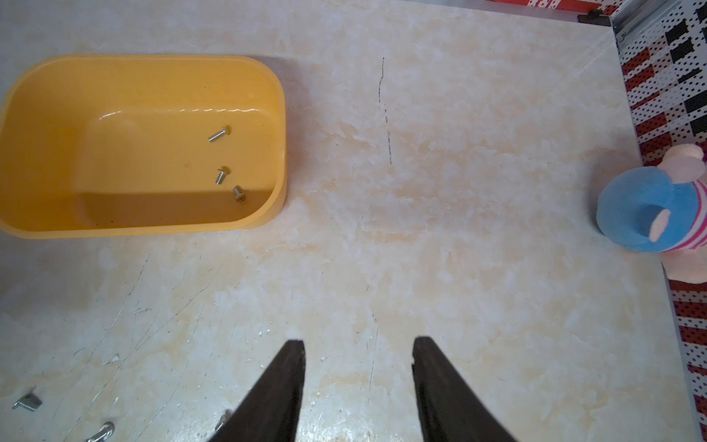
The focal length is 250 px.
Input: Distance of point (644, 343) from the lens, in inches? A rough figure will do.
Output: about 11 inches
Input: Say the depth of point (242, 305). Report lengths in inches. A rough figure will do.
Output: about 10 inches
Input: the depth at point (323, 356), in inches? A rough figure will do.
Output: about 10 inches
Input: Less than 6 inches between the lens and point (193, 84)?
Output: no
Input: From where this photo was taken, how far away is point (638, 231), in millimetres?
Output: about 261 millimetres
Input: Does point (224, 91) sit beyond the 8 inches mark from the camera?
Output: yes
